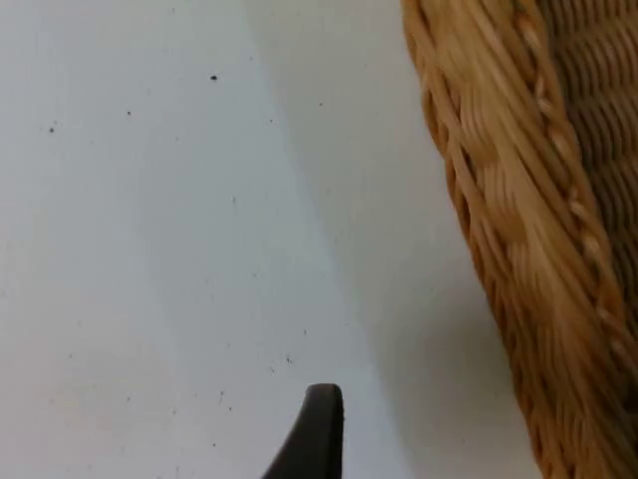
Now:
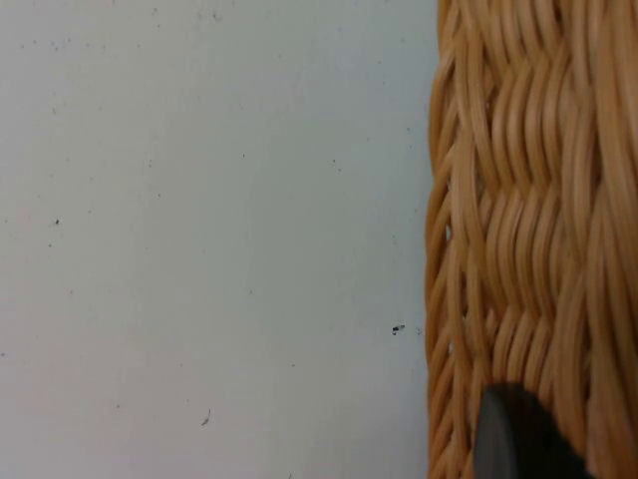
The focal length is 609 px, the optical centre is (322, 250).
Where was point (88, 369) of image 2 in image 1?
out of view
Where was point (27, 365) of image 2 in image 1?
out of view
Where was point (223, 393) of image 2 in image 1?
out of view
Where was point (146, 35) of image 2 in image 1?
[231, 413]
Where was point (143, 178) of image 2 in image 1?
out of view
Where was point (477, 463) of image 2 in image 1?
on the gripper
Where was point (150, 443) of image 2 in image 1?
out of view
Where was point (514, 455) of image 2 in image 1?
on the gripper
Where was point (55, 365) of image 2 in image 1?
out of view
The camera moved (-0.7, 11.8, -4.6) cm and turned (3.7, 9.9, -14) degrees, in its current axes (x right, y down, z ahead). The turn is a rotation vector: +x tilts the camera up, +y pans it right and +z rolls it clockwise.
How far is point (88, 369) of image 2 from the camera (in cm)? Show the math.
Match in image 1: out of view, so can't triangulate
Depth by eye ≈ 20.0 cm
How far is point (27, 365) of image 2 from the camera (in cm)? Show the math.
Match in image 1: out of view, so can't triangulate
Depth by eye ≈ 19.0 cm
